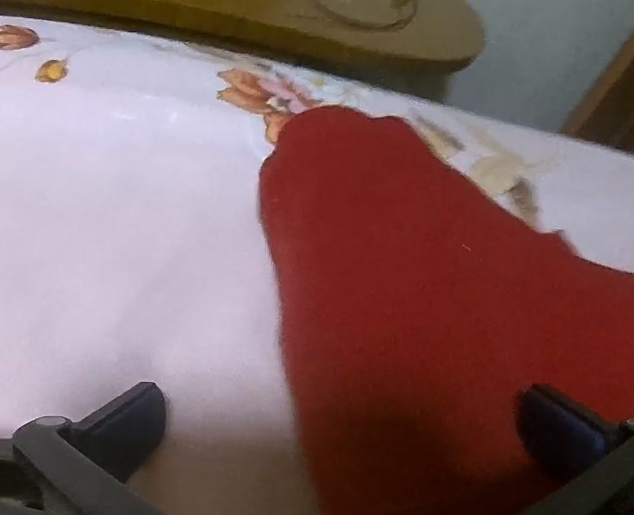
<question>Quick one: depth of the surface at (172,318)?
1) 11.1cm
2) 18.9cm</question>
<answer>2)</answer>
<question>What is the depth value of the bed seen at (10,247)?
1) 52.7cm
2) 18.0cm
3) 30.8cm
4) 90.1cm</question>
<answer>2)</answer>
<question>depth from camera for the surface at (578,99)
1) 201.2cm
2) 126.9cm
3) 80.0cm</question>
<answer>2)</answer>
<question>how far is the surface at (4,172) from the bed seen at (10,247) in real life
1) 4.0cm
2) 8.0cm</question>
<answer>1)</answer>
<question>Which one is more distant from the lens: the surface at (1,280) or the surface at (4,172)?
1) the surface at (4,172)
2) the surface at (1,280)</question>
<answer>1)</answer>
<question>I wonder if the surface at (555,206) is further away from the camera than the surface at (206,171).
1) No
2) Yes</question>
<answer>2)</answer>
